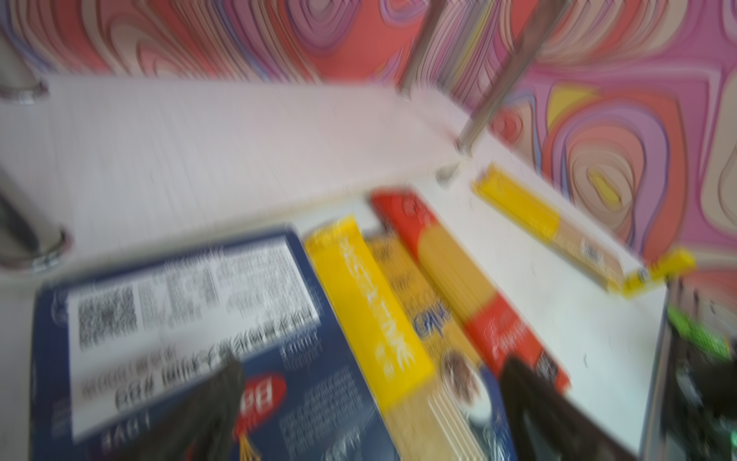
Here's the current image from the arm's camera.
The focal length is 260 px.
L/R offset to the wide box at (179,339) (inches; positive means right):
-4
